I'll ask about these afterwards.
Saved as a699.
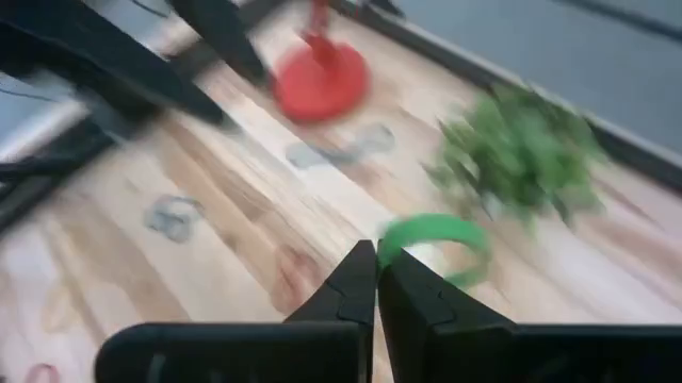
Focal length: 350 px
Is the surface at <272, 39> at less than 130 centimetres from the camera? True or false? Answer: True
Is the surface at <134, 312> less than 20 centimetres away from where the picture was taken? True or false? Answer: False
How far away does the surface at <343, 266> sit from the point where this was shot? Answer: 8 centimetres
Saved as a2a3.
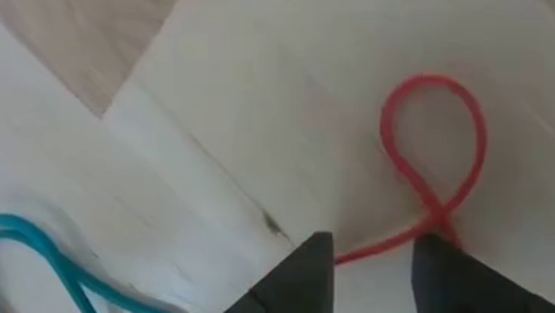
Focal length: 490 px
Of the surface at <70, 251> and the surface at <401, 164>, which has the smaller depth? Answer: The surface at <401, 164>
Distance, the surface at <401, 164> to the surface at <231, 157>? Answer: 4 centimetres
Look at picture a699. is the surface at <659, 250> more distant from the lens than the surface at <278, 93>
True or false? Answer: False
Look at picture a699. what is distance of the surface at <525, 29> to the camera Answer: 164 centimetres
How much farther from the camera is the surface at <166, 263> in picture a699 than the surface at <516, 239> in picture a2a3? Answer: 36 centimetres
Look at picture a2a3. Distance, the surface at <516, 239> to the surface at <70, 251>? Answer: 11 centimetres
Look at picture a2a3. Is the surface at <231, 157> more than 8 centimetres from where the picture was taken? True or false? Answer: True
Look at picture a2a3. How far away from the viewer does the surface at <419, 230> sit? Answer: 10 centimetres
